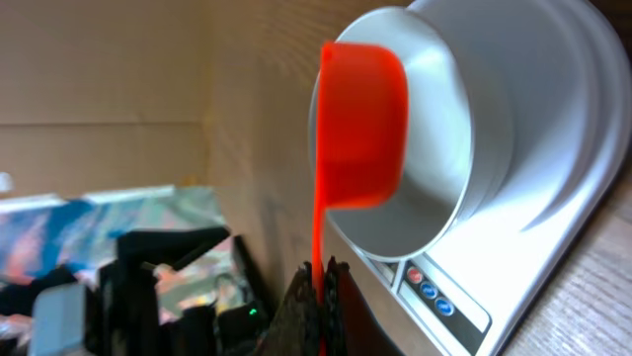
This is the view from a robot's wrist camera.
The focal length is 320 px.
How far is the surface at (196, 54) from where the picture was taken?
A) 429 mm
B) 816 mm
B)
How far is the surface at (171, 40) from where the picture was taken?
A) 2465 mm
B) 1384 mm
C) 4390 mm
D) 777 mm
D)
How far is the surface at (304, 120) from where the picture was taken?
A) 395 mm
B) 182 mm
A)
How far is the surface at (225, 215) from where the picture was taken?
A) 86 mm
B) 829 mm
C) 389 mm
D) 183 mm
B)
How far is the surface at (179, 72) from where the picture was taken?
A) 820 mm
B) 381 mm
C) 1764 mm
A)
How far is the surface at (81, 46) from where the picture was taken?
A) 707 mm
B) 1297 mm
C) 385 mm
A)
